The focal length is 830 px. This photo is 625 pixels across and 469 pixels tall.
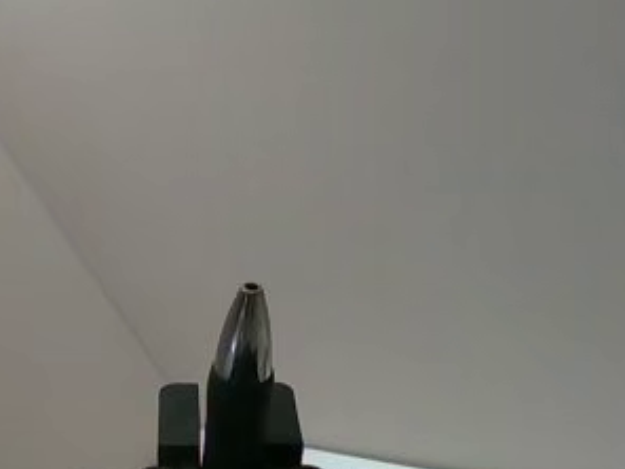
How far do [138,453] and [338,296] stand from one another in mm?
442

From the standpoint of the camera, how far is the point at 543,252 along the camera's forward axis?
43.9cm

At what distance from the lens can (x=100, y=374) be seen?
90.6 cm

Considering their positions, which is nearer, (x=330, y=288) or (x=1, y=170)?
(x=330, y=288)

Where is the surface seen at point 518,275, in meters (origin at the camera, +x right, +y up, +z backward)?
(0.106, -0.022, -0.461)

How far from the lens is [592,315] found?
44.3 centimetres

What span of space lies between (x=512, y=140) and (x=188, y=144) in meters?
0.275

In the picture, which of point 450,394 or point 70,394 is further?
point 70,394

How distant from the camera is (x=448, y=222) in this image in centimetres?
47.4

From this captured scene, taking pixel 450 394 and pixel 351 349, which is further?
pixel 351 349

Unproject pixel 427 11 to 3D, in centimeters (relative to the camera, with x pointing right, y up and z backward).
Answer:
(5.2, 10.3, -39.4)

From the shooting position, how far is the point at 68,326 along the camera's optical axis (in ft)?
2.912

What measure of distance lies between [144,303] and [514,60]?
0.580 metres

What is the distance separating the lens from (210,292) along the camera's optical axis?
740 millimetres

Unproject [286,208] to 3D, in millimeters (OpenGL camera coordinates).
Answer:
(-19, 18, -578)

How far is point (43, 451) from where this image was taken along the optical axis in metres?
0.861

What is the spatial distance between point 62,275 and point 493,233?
1.863 feet

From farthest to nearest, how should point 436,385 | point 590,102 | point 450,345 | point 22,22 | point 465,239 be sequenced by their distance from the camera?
point 22,22
point 436,385
point 450,345
point 465,239
point 590,102

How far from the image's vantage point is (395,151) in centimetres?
46.7

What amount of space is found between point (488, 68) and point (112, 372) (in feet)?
2.124

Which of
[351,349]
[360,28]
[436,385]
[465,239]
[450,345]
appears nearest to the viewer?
[360,28]

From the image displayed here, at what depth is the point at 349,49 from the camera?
0.444 meters

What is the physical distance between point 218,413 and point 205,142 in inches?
18.05
